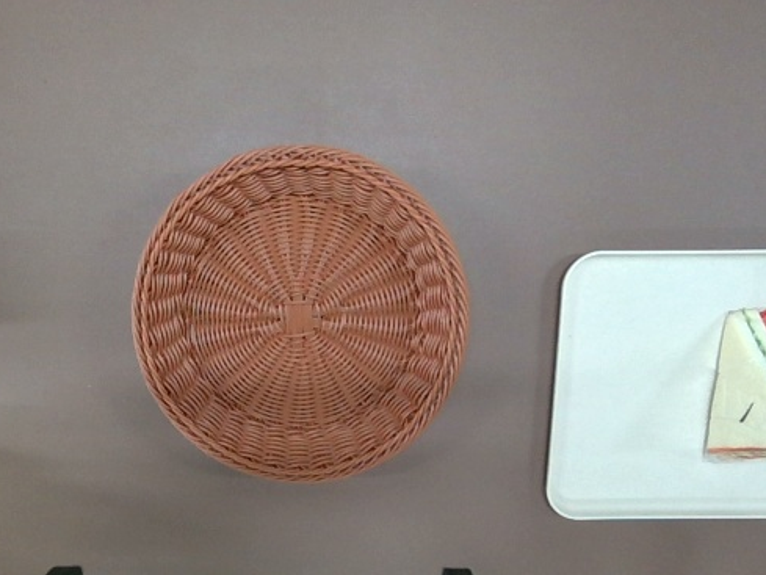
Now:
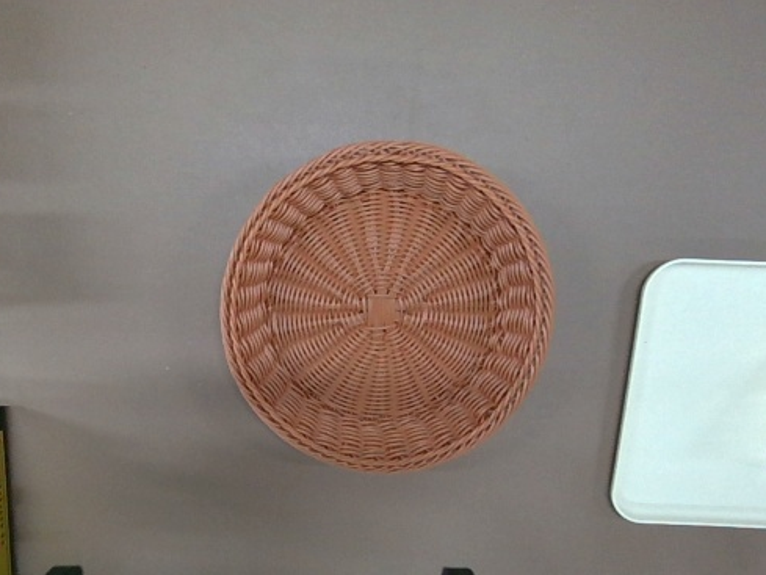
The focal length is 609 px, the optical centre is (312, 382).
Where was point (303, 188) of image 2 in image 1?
[207, 197]
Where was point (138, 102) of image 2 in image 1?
[41, 118]
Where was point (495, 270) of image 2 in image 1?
[412, 271]
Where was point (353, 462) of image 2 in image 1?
[278, 473]
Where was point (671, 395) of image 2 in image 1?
[599, 389]
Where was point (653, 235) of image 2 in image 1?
[570, 229]
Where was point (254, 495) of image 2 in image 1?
[186, 511]
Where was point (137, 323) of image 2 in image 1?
[55, 342]
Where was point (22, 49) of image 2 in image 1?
out of view
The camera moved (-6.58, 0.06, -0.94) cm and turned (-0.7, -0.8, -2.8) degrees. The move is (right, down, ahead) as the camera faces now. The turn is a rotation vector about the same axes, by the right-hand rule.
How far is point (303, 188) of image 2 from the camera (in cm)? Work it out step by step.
In image 1: (207, 197)
Lens distortion: small
With the camera's turn undone = (207, 197) rotated by (0.7, 0.8, 2.8) degrees = (225, 185)
Parallax in x = 225 − 303 = -78 px
Pixels from centre = 225 − 312 = -87 px
Depth = (focal length × move right − pixels from centre × move ahead) ÷ parallax = (609 × (-6.58) − (-87) × (-0.94)) ÷ (-78) = (-4007.22 − 81.78) ÷ (-78) = -4089 ÷ (-78) = 52.4 cm
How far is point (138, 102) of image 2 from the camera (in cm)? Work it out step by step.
In image 1: (41, 118)
Lens distortion: small
With the camera's turn undone = (41, 118) rotated by (0.7, 0.8, 2.8) degrees = (63, 98)
Parallax in x = 63 − 138 = -75 px
Pixels from centre = 63 − 312 = -249 px
Depth = (focal length × move right − pixels from centre × move ahead) ÷ parallax = (609 × (-6.58) − (-249) × (-0.94)) ÷ (-75) = (-4007.22 − 234.06) ÷ (-75) = -4241.28 ÷ (-75) = 56.6 cm
